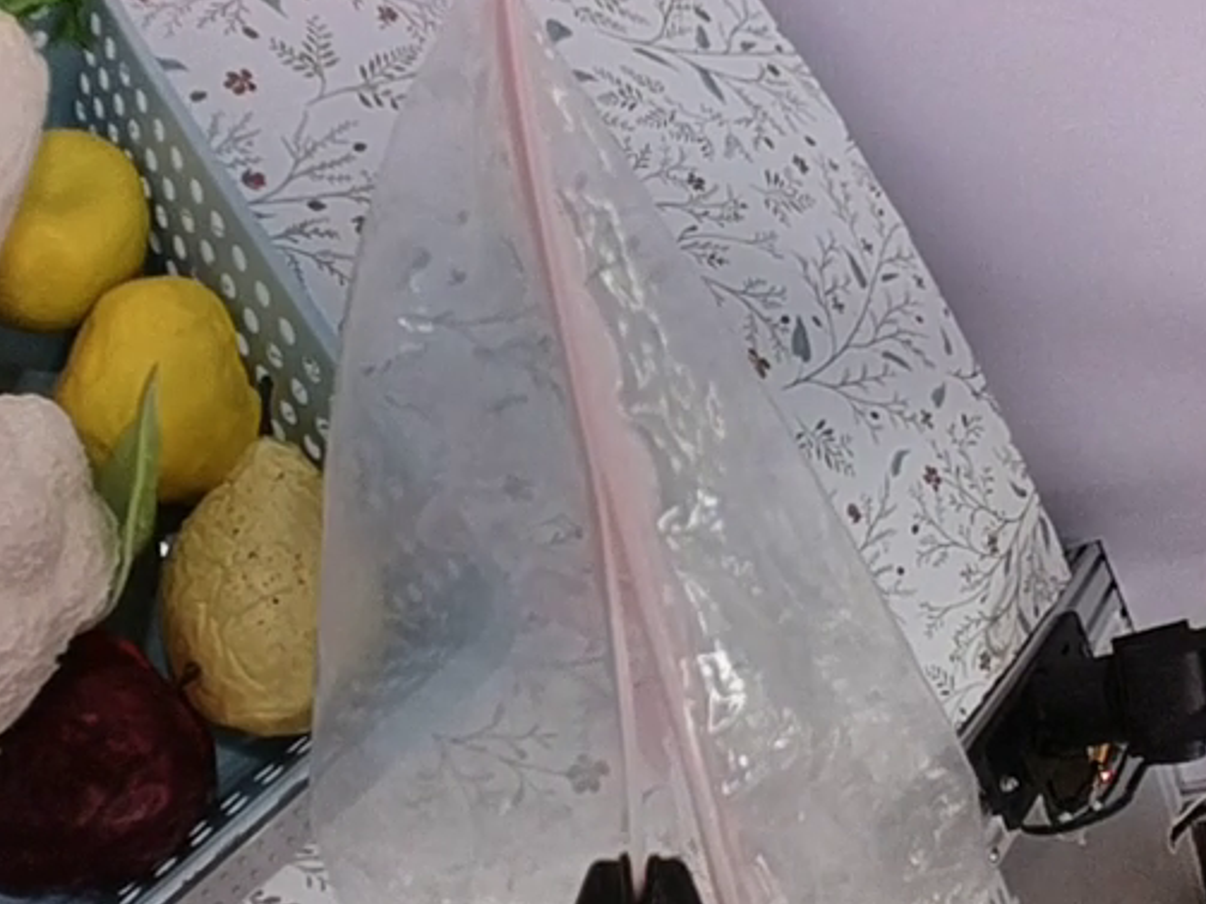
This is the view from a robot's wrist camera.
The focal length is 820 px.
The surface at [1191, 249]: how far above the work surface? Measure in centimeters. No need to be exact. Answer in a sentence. Its height is 19 centimetres.
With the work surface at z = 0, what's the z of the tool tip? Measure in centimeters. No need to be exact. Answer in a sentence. I'd estimate 21 centimetres.
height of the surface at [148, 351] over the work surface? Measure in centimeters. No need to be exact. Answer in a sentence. Its height is 7 centimetres.
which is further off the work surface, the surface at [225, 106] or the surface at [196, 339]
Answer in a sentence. The surface at [196, 339] is higher.
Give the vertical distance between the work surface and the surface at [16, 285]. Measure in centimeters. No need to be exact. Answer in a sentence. It's 5 centimetres up.
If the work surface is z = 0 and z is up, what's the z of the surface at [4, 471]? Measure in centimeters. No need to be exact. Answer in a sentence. It's 9 centimetres up.
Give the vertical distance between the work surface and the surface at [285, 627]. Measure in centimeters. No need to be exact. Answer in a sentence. It's 7 centimetres up.
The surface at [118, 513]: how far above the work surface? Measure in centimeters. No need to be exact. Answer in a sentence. It's 7 centimetres up.
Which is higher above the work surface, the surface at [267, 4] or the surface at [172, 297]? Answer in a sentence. The surface at [172, 297] is higher.
